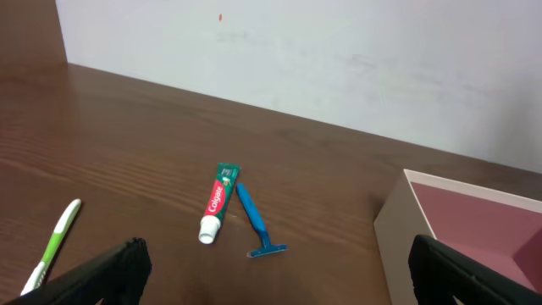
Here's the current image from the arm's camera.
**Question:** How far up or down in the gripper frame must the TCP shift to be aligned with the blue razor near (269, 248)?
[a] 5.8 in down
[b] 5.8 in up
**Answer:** [a]

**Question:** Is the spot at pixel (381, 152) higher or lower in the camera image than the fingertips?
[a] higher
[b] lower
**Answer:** [a]

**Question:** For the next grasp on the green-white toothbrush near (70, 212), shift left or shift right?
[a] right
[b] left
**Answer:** [b]

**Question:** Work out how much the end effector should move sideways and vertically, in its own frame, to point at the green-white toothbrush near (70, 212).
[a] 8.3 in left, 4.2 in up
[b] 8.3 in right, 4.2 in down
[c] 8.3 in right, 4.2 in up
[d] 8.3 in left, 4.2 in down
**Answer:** [d]

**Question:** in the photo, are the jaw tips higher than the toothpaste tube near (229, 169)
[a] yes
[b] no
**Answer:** [b]

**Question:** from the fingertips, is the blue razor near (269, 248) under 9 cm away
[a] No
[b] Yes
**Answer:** [a]

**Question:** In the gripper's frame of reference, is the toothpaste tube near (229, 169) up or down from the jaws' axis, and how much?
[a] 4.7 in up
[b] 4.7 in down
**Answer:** [b]

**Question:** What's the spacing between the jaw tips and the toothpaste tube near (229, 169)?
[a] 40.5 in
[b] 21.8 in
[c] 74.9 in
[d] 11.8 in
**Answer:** [d]

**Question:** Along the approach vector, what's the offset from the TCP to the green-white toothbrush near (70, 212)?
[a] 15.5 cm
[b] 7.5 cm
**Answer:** [a]

